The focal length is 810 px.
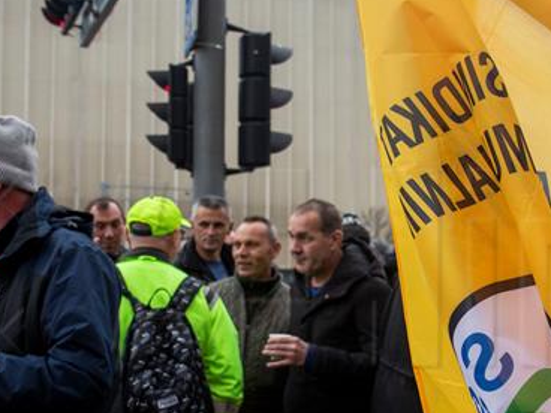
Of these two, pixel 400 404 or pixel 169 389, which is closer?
pixel 400 404

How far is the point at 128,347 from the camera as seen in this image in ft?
10.9

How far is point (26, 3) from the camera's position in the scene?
34.1 meters

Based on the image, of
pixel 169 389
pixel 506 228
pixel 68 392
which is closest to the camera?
pixel 506 228

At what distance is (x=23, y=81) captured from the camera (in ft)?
110

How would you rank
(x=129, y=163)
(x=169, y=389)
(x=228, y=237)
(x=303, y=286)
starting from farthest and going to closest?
(x=129, y=163) > (x=228, y=237) > (x=303, y=286) > (x=169, y=389)

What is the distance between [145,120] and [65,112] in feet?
10.2

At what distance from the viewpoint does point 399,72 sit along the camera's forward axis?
1.72 metres

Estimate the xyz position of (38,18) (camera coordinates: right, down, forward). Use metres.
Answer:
(-9.35, -7.42, 34.26)

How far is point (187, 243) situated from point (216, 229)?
0.35 meters

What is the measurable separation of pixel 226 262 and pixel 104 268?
295cm

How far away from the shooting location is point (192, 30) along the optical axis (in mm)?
7122

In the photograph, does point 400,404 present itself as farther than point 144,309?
No

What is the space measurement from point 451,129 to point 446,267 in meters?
0.29

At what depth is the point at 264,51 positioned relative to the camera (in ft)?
23.2

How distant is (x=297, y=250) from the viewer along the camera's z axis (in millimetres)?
3644

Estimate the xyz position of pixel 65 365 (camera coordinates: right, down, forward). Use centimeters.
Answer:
(-61, 47, 242)

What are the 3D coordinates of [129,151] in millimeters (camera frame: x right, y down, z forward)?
(-5780, -2143, 33612)

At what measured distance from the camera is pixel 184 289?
3.48 metres

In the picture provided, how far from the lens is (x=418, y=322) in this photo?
5.68ft

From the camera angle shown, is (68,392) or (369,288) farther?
(369,288)

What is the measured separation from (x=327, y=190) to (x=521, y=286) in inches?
1333
